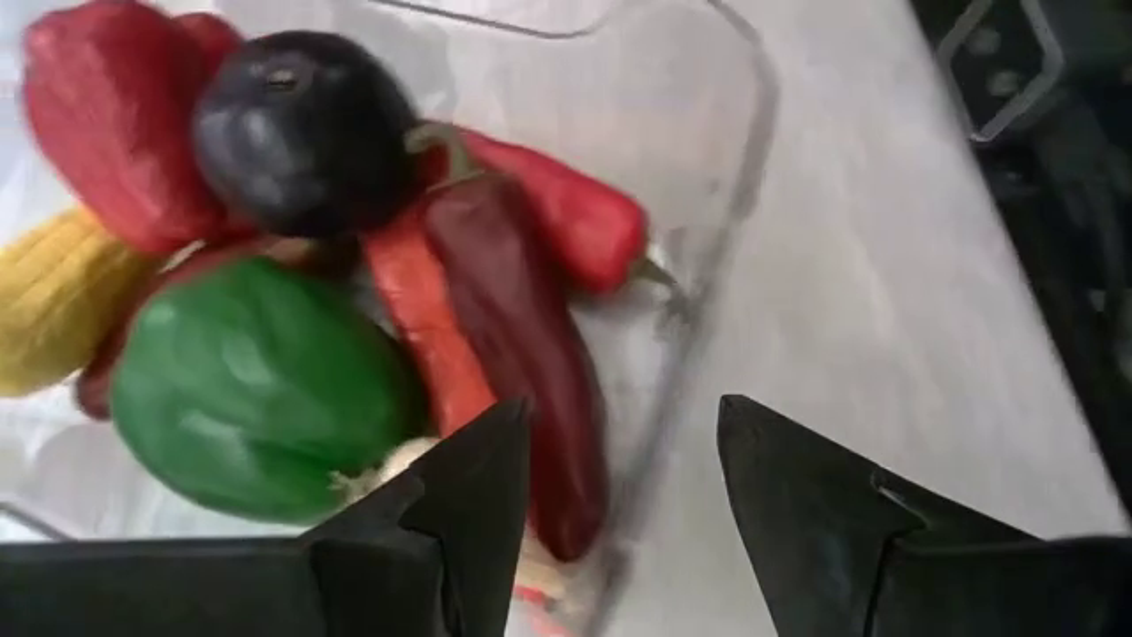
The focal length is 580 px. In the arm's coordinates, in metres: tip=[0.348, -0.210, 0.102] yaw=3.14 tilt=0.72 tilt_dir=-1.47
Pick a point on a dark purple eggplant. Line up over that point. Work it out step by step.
Dark purple eggplant: pixel (303, 122)
Spot straight below the gripper: (626, 479)
Error right in the image: about -0.084 m
Error up in the image: about 0.084 m
Image right, in the arm's axes = (cos(yaw), sin(yaw)) = (cos(3.14), sin(3.14)) = (-1.000, 0.002)
Image up, in the arm's axes = (-sin(yaw), cos(yaw)) = (-0.002, -1.000)
Move = error right * image right + error up * image up = -0.084 * (-1.000, 0.002) + 0.084 * (-0.002, -1.000) = (0.084, -0.084) m
New position = tip + move = (0.348, -0.210) + (0.084, -0.084) = (0.432, -0.294) m
Length of the move = sqrt(0.084^2 + (-0.084)^2) = 0.119 m
Lined up to begin with (within 0.02 m)? 0.119 >= 0.02, so no
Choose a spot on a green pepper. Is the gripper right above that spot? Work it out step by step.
Green pepper: pixel (257, 390)
Spot straight below the gripper: (626, 479)
Error right in the image: about -0.094 m
Error up in the image: about 0.015 m
Image right, in the arm's axes = (cos(yaw), sin(yaw)) = (cos(3.14), sin(3.14)) = (-1.000, 0.002)
Image up, in the arm's axes = (-sin(yaw), cos(yaw)) = (-0.002, -1.000)
Move = error right * image right + error up * image up = -0.094 * (-1.000, 0.002) + 0.015 * (-0.002, -1.000) = (0.094, -0.015) m
New position = tip + move = (0.348, -0.210) + (0.094, -0.015) = (0.442, -0.225) m
Length of the move = sqrt(0.094^2 + (-0.015)^2) = 0.095 m
Lined up (within 0.02 m)? 0.095 >= 0.02, so no
